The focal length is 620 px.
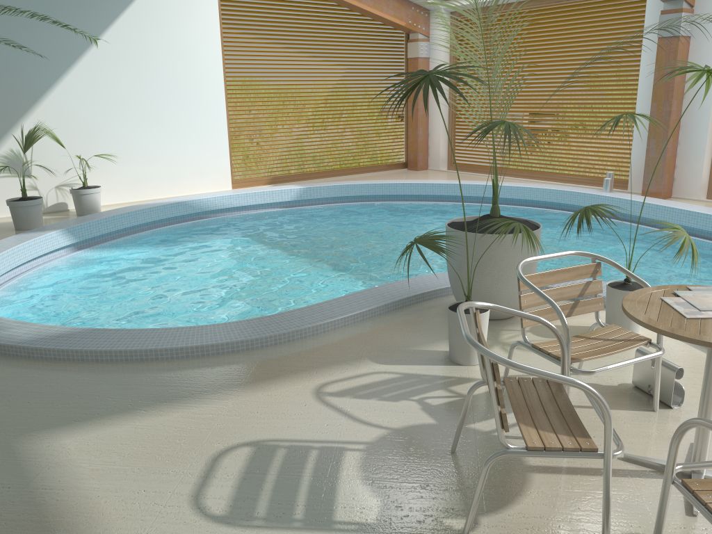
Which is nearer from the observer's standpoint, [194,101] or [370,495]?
[370,495]

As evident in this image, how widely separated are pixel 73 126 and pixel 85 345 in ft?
19.5

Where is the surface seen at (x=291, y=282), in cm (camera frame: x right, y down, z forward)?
(-64, 16, 616)

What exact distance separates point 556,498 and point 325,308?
2291mm

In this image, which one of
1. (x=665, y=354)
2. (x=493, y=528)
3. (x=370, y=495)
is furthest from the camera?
(x=665, y=354)

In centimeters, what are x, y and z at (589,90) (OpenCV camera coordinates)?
(384, -289, 1012)

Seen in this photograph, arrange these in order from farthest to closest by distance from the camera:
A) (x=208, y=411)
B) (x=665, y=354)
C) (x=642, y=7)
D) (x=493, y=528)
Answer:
(x=642, y=7) → (x=665, y=354) → (x=208, y=411) → (x=493, y=528)

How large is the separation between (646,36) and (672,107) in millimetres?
1186

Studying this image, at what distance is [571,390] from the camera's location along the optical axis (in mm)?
3293

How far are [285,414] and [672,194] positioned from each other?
7.82 meters

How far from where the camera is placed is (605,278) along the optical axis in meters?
6.08

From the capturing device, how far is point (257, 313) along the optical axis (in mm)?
5297

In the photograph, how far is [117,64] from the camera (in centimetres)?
889

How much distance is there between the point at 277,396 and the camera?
329 cm

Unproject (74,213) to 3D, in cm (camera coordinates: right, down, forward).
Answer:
(-398, -76, 871)

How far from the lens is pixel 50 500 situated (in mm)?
2480

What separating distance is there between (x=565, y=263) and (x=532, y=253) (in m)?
2.69

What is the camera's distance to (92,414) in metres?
3.15

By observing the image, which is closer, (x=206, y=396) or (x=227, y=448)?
(x=227, y=448)

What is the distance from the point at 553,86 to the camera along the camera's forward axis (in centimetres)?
1061

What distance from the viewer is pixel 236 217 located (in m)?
9.47

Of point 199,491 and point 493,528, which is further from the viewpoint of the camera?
point 199,491

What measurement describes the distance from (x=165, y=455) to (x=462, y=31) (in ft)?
9.05
